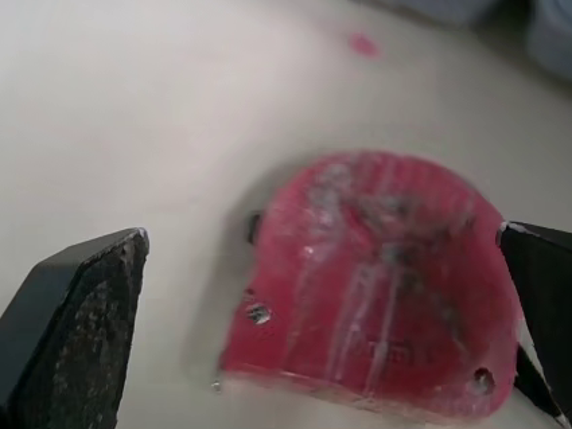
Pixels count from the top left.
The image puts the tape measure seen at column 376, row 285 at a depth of 4.1 inches.
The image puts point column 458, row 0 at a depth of 5.7 inches.
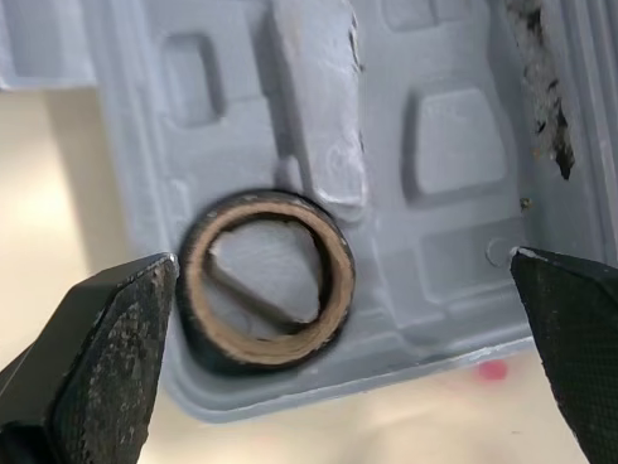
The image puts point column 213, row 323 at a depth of 4.5 inches.
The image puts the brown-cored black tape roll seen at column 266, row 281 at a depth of 4.7 inches.
